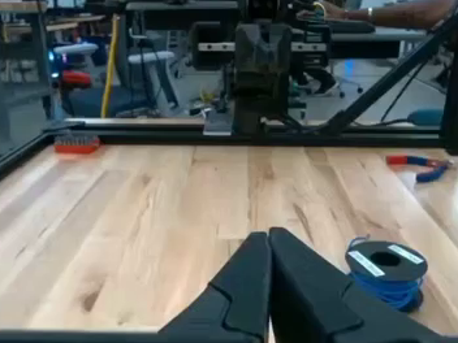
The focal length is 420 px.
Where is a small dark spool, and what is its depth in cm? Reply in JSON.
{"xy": [402, 270], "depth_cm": 34.8}
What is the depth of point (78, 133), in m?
0.716
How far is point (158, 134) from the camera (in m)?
0.713
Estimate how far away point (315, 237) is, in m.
0.446
